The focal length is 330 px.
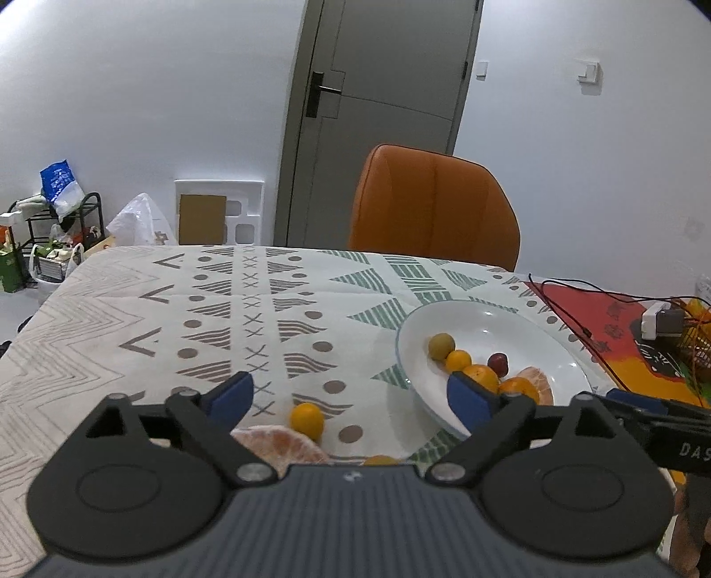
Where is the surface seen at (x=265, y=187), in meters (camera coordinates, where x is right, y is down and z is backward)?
(-0.429, -0.545, -1.551)

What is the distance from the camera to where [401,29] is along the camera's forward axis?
1225 millimetres

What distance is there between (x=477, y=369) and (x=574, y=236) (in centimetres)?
94.6

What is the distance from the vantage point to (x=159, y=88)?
1151 millimetres

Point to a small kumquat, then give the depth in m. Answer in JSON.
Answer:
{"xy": [307, 417], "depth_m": 0.216}

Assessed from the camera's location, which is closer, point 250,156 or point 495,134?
point 495,134

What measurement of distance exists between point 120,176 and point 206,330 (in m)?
1.609

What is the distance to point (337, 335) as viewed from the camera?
322 millimetres

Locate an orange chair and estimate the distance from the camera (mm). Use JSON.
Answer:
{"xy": [433, 209], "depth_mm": 776}

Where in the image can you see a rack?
[58,222]

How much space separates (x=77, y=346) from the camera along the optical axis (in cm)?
23.4

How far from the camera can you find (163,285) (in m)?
0.345

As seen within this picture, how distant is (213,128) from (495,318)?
1.533 meters

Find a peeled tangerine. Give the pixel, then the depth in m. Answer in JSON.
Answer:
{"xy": [280, 445], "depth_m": 0.196}

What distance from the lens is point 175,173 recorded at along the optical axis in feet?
4.594

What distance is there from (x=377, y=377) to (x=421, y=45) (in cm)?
170.7

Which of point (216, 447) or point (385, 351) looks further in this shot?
point (385, 351)

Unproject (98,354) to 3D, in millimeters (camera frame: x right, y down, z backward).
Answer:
(-233, 53, -235)

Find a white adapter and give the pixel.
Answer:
(658, 320)

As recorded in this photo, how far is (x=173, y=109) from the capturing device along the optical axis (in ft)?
4.042

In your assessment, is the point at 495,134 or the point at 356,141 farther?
the point at 356,141

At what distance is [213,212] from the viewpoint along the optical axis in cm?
150.1
